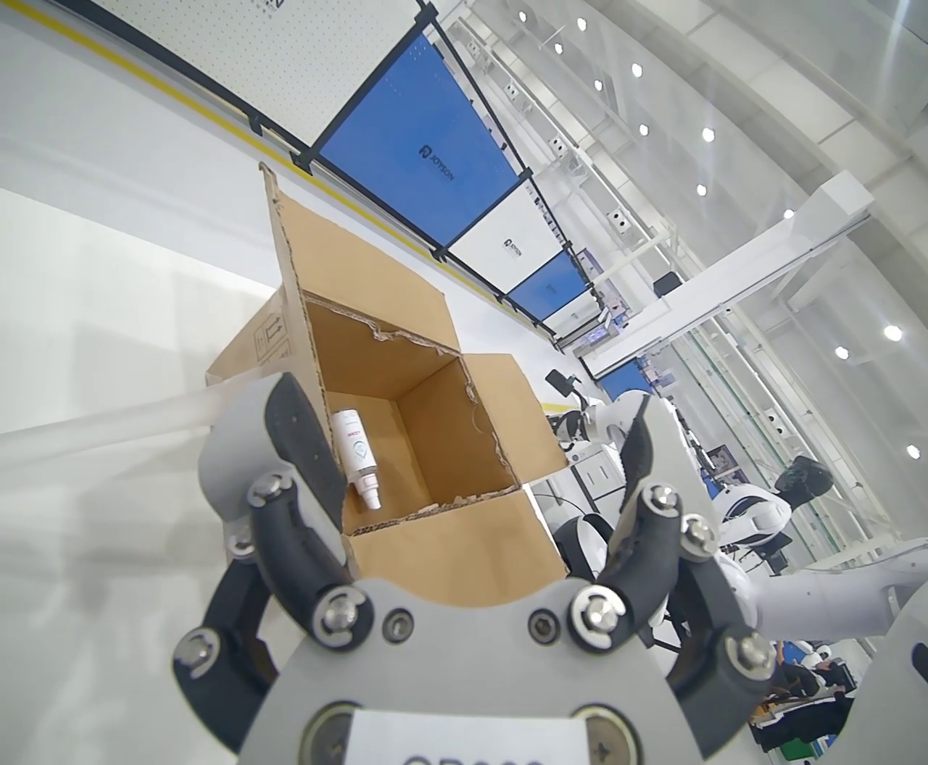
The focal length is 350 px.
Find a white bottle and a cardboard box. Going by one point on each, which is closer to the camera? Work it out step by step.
White bottle: pixel (352, 445), depth ≈ 45.2 cm
Cardboard box: pixel (455, 426), depth ≈ 54.4 cm
Compare the depths: 45.2 < 54.4
Answer: white bottle
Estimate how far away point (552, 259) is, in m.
3.96
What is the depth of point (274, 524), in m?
0.07
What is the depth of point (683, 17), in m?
4.26
